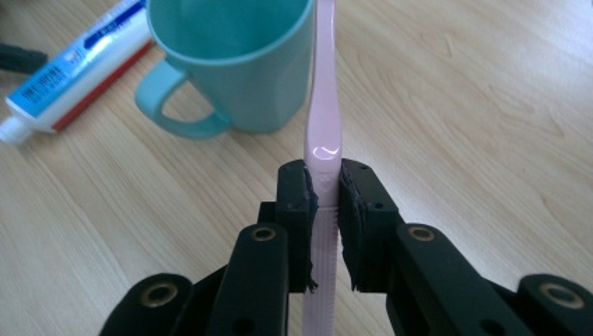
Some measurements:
Comparing point (245, 27) and point (337, 181), the smaller distance from the camera belongs to point (337, 181).
Comparing point (137, 170) and point (325, 149), the smaller distance from the camera belongs to point (325, 149).
Comparing point (522, 272) and point (395, 86), the smaller distance from the camera belongs to point (522, 272).
